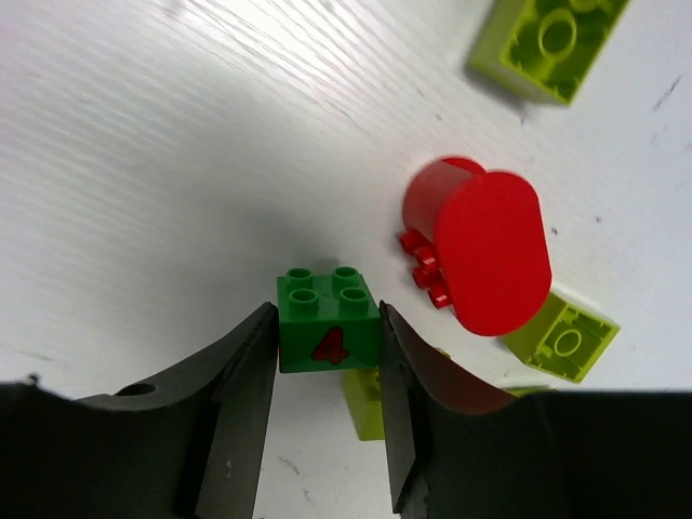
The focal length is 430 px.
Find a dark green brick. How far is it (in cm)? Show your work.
Pixel: (330, 310)
Edges: (279, 321), (379, 317)
Size in the image = √((379 − 279)² + (321 − 317)²) = 100 px
Physical size ≈ 3.0 cm
Depth = focal length × physical size ÷ size in the image = 430 × 3.0 ÷ 100 = 12.9 cm
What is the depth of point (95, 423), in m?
0.044
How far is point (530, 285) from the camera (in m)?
0.151
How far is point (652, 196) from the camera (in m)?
0.188
